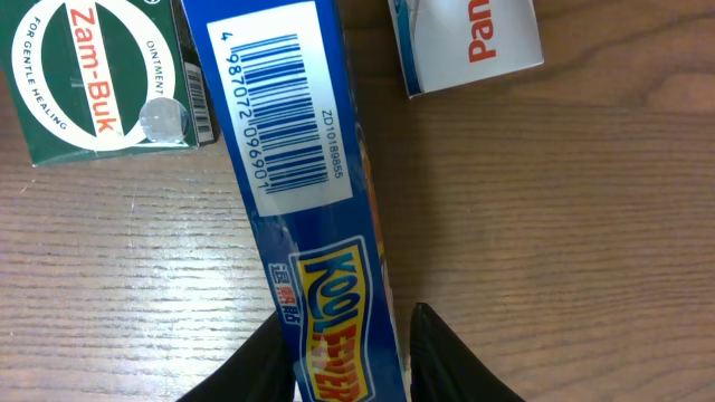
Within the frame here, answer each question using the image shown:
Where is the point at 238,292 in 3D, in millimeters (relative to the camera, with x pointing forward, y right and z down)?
(175, -56, 45)

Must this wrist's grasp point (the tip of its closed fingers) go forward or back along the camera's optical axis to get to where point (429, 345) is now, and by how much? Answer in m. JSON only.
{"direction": "back", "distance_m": 0.022}

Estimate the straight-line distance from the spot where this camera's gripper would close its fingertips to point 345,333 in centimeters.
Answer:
2.5

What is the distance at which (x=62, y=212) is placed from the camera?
0.162 meters

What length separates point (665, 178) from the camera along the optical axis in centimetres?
18.0

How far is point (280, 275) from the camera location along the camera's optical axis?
6.9 centimetres

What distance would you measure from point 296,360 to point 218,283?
0.115 meters

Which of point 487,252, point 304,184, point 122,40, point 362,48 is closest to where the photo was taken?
point 304,184

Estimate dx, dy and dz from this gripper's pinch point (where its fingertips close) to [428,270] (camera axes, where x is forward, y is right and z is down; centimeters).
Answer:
(8.5, 3.7, 0.1)

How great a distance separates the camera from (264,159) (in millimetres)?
65

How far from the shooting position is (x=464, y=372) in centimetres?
6.1

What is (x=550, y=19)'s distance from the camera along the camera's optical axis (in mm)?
160

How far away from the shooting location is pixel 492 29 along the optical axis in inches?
5.17

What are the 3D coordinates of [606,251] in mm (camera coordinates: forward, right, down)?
(185, 130, 27)

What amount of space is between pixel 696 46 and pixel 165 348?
0.292 metres

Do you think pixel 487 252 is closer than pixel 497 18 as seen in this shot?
No

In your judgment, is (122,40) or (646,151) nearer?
(122,40)

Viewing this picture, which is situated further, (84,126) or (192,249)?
(192,249)

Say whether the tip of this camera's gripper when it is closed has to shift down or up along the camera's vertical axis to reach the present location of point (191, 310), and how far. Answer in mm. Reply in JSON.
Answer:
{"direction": "down", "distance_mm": 19}

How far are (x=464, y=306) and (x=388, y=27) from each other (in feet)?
0.457

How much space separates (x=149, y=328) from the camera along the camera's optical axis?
17.6cm

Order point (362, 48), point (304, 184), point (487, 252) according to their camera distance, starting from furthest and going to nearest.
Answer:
point (487, 252)
point (362, 48)
point (304, 184)

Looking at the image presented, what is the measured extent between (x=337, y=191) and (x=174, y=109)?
0.097 m

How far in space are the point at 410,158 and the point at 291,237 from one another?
4.39 inches

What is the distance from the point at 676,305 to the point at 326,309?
222 mm

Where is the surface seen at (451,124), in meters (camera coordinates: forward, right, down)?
(0.167, 0.045, -0.035)

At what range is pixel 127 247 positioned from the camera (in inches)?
6.58
